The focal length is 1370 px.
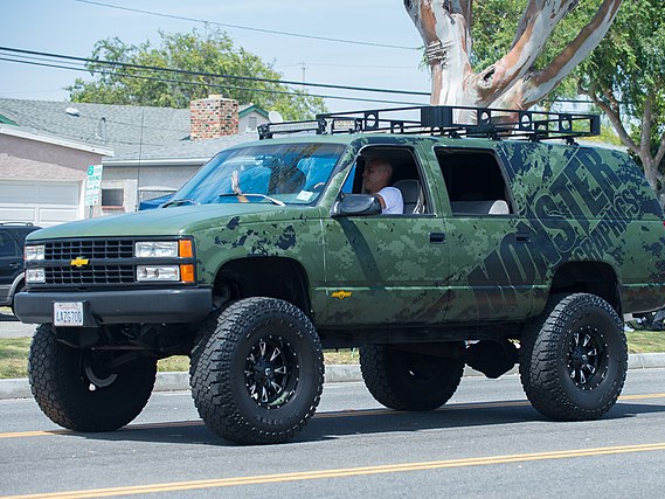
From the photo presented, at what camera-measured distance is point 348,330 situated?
10.2m

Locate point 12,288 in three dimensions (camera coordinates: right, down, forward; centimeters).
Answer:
(-614, 74, 2619)

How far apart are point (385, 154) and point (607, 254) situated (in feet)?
7.11

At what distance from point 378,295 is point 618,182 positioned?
9.95ft

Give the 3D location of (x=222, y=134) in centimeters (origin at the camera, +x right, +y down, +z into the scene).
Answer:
(-380, -396, 4720)

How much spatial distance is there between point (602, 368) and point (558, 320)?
0.71 m

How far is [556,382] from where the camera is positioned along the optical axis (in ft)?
35.6

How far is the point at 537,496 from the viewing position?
7.31 m

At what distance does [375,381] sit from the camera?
39.1 feet

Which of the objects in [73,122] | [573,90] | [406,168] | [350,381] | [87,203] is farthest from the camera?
[73,122]

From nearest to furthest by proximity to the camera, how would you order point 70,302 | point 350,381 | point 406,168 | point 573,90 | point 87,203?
1. point 70,302
2. point 406,168
3. point 350,381
4. point 87,203
5. point 573,90

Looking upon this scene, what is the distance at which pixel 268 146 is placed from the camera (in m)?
10.5

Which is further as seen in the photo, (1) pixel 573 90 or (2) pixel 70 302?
(1) pixel 573 90

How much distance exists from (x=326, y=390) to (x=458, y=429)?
4348 mm

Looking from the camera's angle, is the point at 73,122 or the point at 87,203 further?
the point at 73,122

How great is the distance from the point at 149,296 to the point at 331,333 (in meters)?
1.83

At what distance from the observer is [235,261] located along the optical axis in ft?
30.7

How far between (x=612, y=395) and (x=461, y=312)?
1.65 meters

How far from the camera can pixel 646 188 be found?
39.9 ft

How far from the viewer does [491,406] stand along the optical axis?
41.3 feet

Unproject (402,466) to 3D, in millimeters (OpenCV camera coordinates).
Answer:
(424, 1313, 8249)

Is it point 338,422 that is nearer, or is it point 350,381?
point 338,422

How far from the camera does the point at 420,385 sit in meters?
12.0
